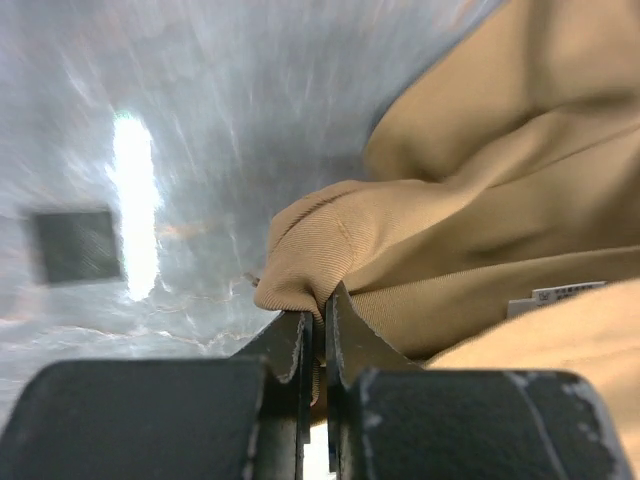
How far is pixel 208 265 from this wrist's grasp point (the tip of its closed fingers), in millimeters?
85

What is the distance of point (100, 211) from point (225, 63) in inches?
3.65

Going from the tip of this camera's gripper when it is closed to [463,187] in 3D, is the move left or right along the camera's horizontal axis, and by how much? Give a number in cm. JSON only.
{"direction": "right", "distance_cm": 6.4}

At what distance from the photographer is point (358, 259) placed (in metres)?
0.13

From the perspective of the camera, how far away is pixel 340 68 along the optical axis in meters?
0.20

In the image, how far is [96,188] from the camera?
0.18 metres

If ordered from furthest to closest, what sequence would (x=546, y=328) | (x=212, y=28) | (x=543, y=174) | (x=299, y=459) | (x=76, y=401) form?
(x=543, y=174) → (x=212, y=28) → (x=546, y=328) → (x=299, y=459) → (x=76, y=401)

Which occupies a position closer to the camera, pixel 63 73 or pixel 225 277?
pixel 63 73

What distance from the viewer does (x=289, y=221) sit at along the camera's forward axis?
133 mm

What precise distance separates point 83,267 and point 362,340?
0.539ft

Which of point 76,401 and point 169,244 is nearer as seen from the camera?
point 76,401

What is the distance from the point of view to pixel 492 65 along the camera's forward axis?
0.21m

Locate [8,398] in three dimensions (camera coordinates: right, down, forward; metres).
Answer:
(-0.163, 0.081, 0.199)

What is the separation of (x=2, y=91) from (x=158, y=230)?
8.5 centimetres

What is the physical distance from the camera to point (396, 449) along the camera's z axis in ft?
0.10

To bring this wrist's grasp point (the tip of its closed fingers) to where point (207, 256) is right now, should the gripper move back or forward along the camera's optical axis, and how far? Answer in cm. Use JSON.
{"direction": "forward", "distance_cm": 5.7}

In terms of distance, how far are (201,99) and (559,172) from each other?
183 mm

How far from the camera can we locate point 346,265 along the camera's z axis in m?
0.13

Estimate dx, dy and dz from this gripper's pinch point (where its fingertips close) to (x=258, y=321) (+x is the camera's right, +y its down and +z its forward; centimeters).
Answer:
(-3.7, 2.7, 7.5)

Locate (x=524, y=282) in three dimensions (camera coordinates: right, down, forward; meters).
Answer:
(0.088, 0.018, 0.173)

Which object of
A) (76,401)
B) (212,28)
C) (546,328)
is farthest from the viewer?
(212,28)

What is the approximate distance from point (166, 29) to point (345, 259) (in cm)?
13.7

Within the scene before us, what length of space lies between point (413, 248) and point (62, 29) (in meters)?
0.18

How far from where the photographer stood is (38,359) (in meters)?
0.20

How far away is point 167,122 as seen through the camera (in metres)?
0.18

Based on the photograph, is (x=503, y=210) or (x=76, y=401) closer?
(x=76, y=401)

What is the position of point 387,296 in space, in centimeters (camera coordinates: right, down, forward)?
(2.5, 2.2, 15.9)
